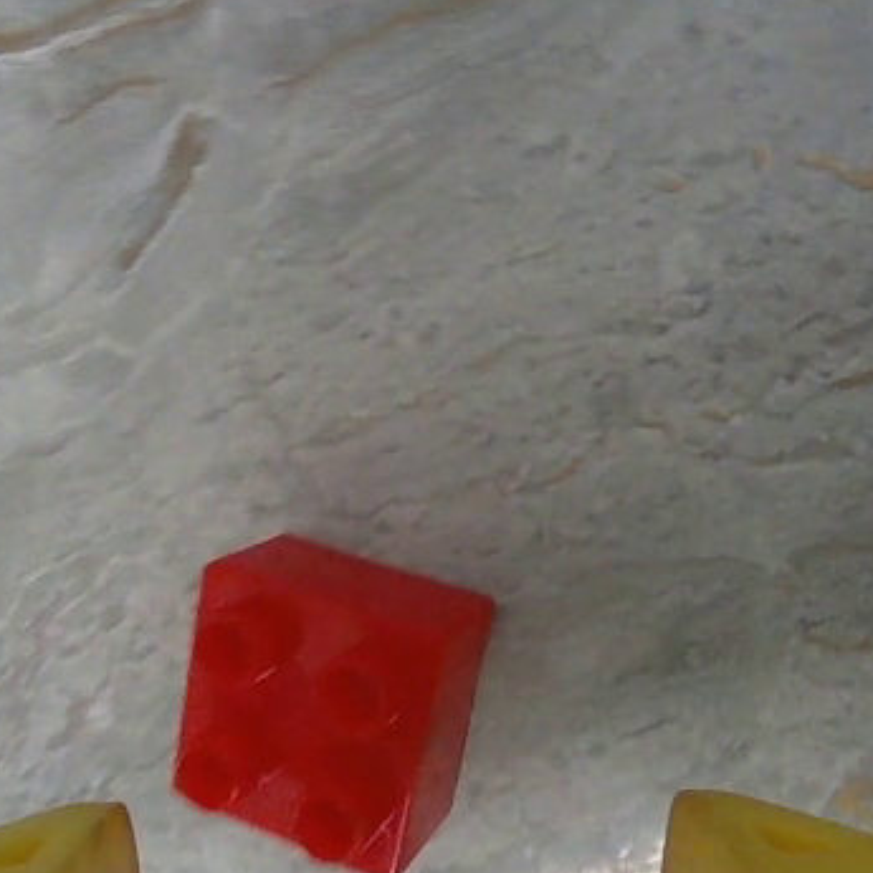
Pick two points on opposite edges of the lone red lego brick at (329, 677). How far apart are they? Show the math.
True size ~ 3.6 cm
Edge pixels: (291, 842), (359, 554)
Size in pixels = sqrt((359 - 291)**2 + (842 - 554)**2) = 296 px
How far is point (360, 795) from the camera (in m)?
0.11
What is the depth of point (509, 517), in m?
0.12
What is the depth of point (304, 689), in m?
0.11
